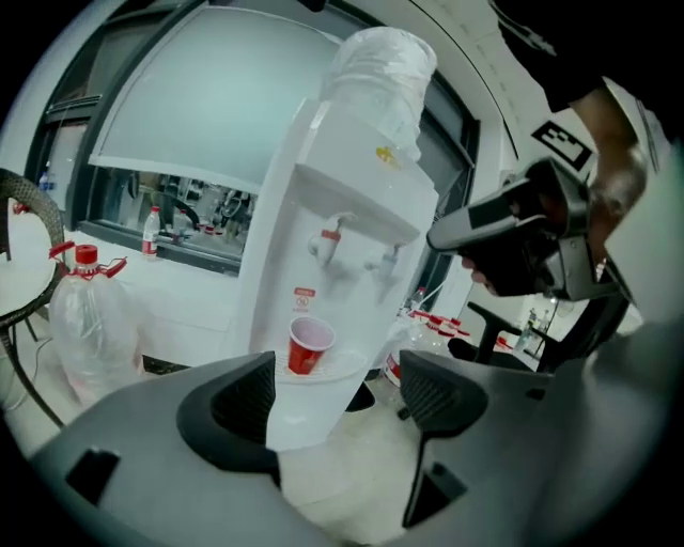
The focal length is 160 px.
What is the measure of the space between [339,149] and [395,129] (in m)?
0.196

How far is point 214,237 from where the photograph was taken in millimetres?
769

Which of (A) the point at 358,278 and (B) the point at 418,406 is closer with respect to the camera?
(B) the point at 418,406

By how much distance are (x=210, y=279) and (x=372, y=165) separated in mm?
731

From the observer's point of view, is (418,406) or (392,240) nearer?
(418,406)

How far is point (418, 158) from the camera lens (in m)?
0.308

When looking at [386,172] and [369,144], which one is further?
[386,172]

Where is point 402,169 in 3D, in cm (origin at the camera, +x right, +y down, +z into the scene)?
(9.7, -16.5, 22.2)

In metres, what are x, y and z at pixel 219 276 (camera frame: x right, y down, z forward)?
(-0.548, 0.014, 0.626)

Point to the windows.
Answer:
(181, 116)

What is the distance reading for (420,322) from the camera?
0.750 m

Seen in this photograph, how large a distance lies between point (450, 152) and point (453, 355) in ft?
5.292

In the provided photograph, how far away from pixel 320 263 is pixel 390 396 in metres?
0.859

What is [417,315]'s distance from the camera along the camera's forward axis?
82.1 centimetres

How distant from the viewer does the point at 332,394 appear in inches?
13.20

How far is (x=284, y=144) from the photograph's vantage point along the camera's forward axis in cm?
14.9

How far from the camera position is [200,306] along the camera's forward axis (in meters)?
0.459

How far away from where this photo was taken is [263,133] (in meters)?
0.583
